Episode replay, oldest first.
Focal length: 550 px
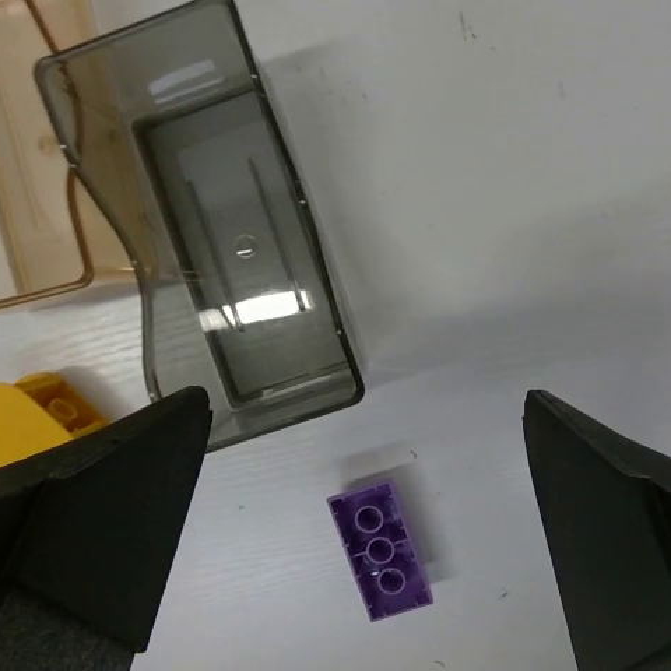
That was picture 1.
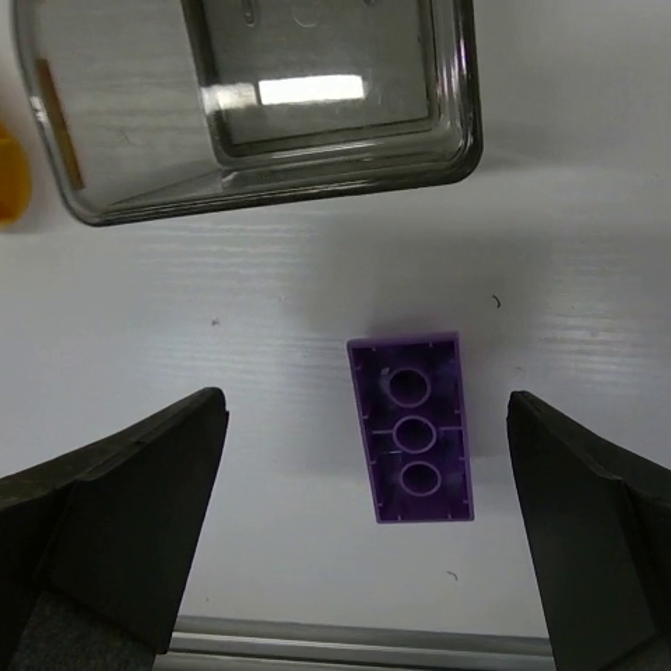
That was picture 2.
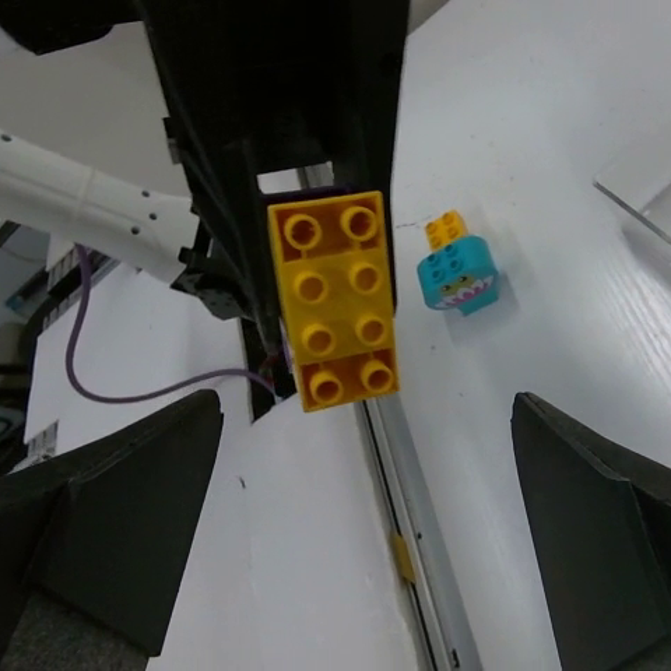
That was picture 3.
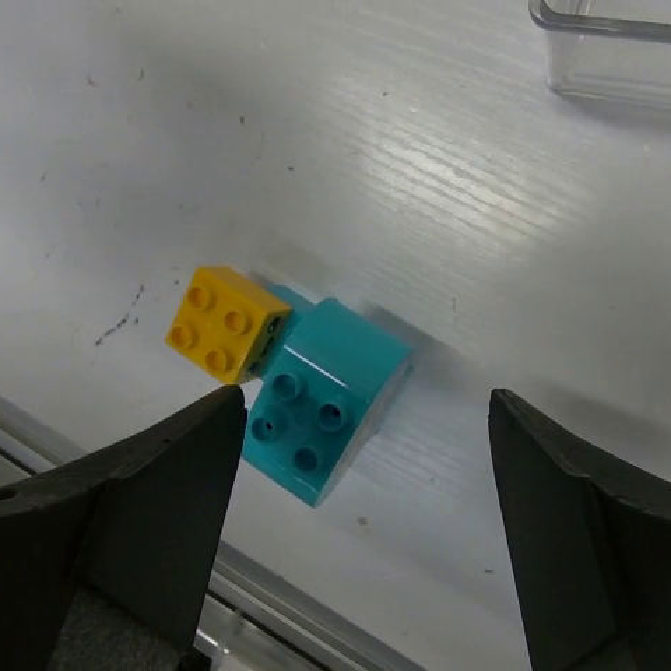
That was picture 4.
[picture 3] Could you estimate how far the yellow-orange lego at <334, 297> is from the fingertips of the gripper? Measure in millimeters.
Measured at the fingertips, my distance to the yellow-orange lego at <334, 297> is 31 mm.
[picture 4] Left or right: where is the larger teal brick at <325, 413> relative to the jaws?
The lateral correction needed for the larger teal brick at <325, 413> is to the left.
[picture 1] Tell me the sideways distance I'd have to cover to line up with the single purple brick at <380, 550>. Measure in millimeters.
The TCP must translate sideways to align with the single purple brick at <380, 550>, by 4 mm to the right.
